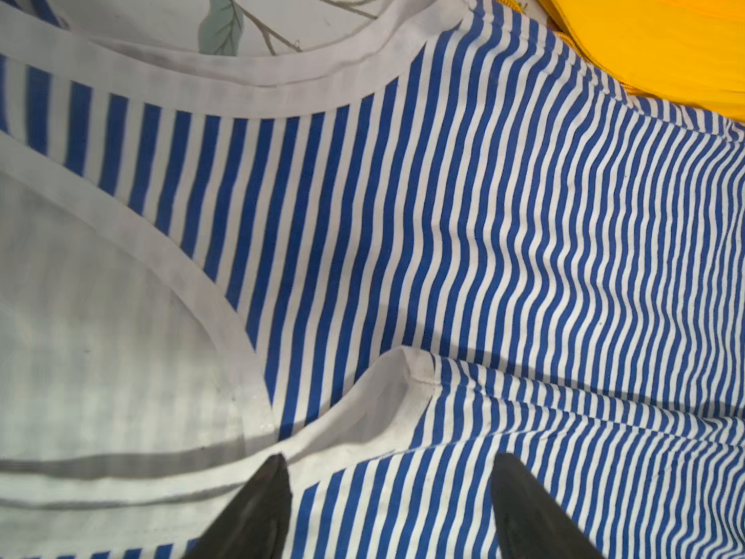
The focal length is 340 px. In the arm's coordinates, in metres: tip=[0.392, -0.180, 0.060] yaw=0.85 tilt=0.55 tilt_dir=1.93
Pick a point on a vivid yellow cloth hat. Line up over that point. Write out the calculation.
Vivid yellow cloth hat: pixel (706, 40)
Going straight down, the gripper lands at: (356, 405)
Gap right in the picture ≈ 0.200 m
Gap up in the picture ≈ 0.178 m
Picture right, in the arm's axes = (cos(yaw), sin(yaw)) = (cos(0.85), sin(0.85)) = (0.660, 0.751)
Picture up, in the arm's axes = (-sin(yaw), cos(yaw)) = (-0.751, 0.660)
Move = gap right × picture right + gap up × picture up = 0.200 × (0.660, 0.751) + 0.178 × (-0.751, 0.660) = (-0.002, 0.268) m
Target = tip + move = (0.392, -0.180) + (-0.002, 0.268) = (0.390, 0.088) m
Length of the move = √((-0.002)² + 0.268²) = 0.268 m
Lined up to begin with (within 0.02 m)? 0.268 ≥ 0.02, so no
